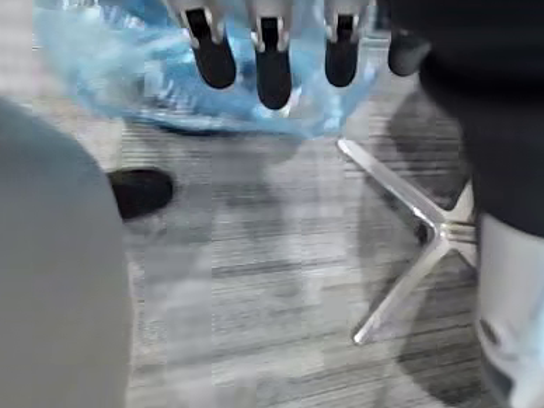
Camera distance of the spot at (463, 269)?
73.1 cm
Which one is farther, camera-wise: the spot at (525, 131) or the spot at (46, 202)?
the spot at (46, 202)
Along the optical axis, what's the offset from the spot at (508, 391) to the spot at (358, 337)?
59.0 cm
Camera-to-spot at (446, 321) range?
72.1 cm
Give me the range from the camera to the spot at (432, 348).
71.3 cm
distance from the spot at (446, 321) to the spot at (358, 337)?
17.6 cm
